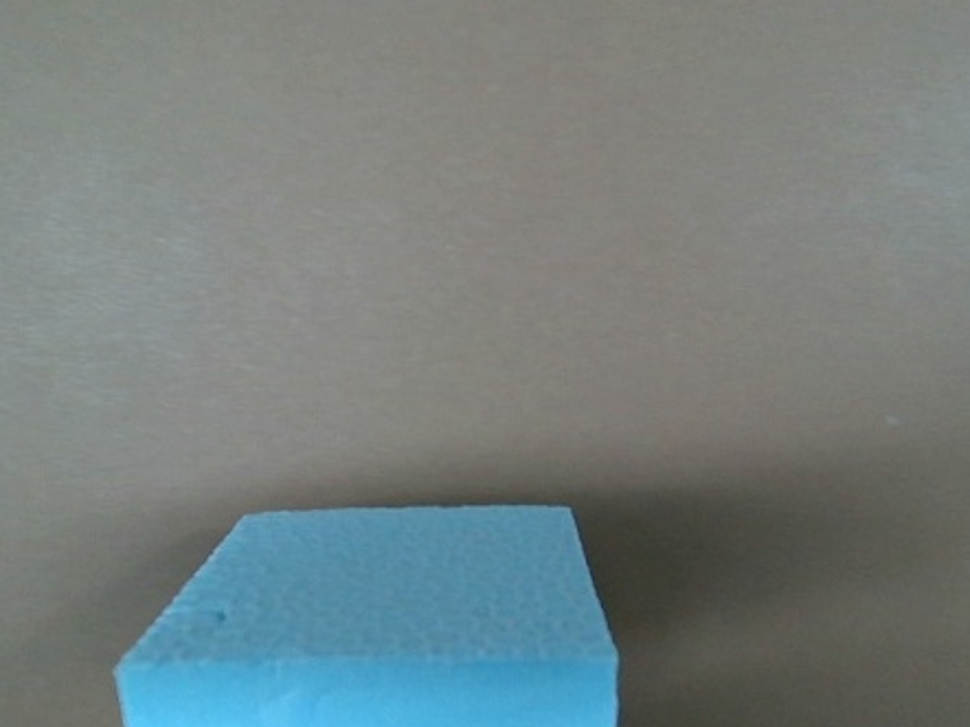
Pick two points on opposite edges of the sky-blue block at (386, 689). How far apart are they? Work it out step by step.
Actual size ≈ 6.1 cm
Edges: (119, 693), (615, 686)
Size in pixels = √((615 - 119)² + (693 - 686)²) = 496 px
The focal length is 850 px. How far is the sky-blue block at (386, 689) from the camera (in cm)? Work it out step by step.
Distance from the camera = focal length · actual size / size in pixels = 850 · 6.1 / 496 = 10.5 cm
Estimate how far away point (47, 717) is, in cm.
15.9
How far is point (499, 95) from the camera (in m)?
0.16
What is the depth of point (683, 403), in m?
0.16
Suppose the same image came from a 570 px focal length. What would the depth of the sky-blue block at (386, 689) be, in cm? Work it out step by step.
Distance from the camera = focal length · actual size / size in pixels = 570 · 6.1 / 496 = 7.0 cm
